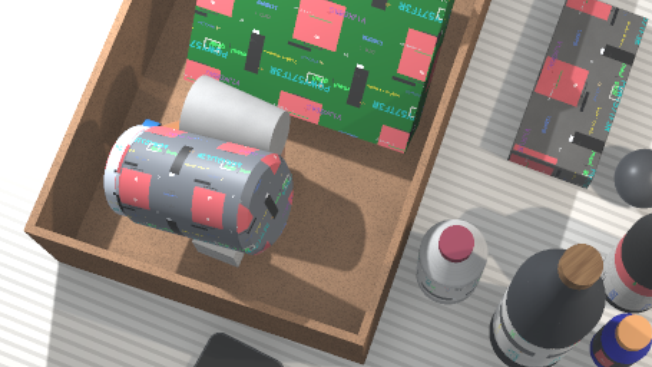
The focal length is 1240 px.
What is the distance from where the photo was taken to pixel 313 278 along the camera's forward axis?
1161 millimetres

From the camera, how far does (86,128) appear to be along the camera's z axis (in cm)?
111.1

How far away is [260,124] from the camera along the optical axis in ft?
3.520

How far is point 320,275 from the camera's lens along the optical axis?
45.75 inches

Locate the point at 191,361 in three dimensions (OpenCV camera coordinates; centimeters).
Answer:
(-12.3, 16.4, 114.7)

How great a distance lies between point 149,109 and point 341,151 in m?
0.188

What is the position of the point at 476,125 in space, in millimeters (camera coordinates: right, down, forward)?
(146, -57, 1201)

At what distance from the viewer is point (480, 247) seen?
106.6 cm

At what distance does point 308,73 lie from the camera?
3.723 feet

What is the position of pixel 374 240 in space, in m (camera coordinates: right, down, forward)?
(0.046, 0.053, 1.170)

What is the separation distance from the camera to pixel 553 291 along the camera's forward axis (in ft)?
2.965

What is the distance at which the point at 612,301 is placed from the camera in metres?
1.134

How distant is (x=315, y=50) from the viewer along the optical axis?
3.681 feet
